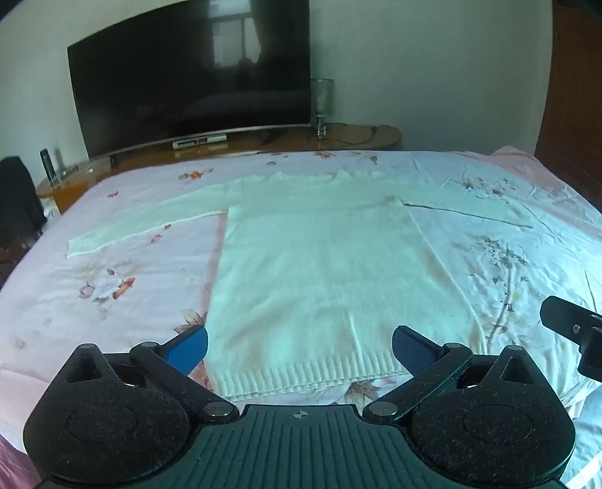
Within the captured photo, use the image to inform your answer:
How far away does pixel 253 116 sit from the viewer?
114.0 centimetres

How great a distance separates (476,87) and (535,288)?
1522mm

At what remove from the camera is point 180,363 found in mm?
104

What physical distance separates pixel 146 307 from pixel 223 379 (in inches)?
6.74

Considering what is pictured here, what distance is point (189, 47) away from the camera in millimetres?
881

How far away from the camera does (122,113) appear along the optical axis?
3.317 feet

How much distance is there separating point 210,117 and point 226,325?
1118 mm

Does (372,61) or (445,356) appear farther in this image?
(372,61)

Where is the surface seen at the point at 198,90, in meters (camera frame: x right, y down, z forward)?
(-0.465, -0.753, 1.025)

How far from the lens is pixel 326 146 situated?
3.676 feet

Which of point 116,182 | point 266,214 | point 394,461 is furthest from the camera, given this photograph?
point 116,182

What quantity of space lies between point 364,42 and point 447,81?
0.534 m

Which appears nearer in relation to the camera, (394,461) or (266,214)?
(394,461)

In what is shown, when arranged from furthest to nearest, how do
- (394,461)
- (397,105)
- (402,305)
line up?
(397,105) → (402,305) → (394,461)

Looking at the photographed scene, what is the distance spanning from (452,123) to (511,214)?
1142 millimetres

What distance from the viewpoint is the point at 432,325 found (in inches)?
13.13

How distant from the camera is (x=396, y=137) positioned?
125.5cm

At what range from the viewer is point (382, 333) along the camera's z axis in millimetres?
329

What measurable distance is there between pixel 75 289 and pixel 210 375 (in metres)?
0.322

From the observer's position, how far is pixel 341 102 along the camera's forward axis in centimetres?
132.6

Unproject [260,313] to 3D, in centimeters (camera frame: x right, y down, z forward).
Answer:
(-5.5, 6.9, 35.8)

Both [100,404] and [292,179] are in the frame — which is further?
[292,179]

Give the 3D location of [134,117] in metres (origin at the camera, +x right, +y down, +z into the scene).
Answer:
(-0.806, -0.682, 1.043)
